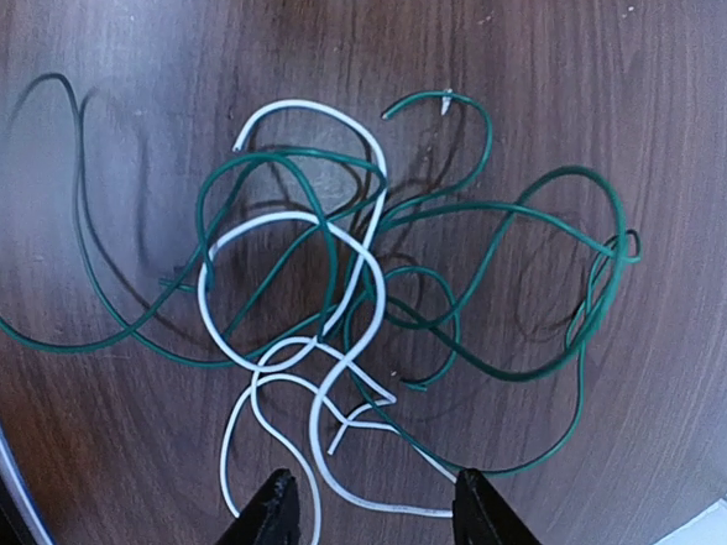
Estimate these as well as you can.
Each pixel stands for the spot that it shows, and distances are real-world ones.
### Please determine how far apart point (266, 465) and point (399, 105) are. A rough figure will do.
14 cm

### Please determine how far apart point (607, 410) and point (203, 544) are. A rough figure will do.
22 cm

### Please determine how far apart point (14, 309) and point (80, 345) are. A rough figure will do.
3 cm

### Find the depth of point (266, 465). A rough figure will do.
16 cm

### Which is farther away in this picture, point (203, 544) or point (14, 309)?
Point (203, 544)

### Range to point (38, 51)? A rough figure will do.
10 cm

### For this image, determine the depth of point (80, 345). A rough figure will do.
13 cm

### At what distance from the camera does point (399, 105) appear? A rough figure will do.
13 cm

